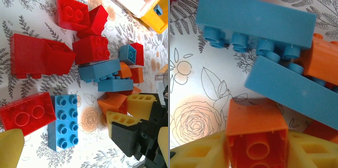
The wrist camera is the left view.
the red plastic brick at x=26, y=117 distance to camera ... 12.8 cm
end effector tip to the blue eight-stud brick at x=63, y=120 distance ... 7.2 cm
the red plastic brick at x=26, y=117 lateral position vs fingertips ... left: 6.1 cm
